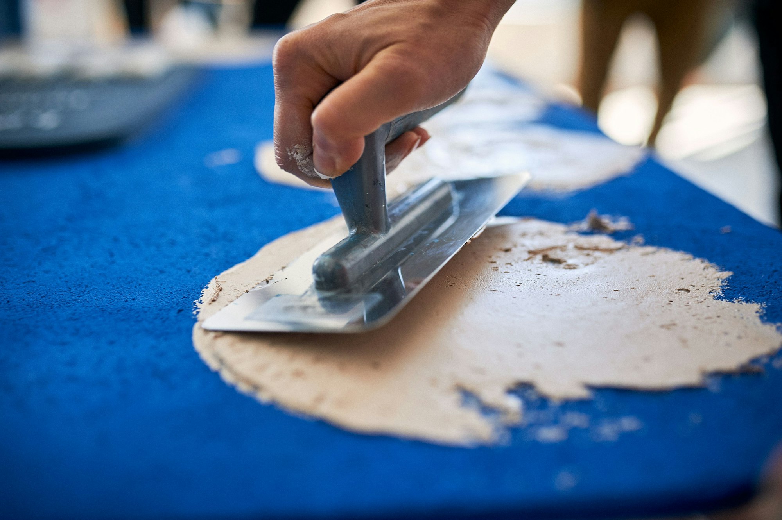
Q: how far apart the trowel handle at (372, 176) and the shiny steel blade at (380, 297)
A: roughly 7.6 centimeters
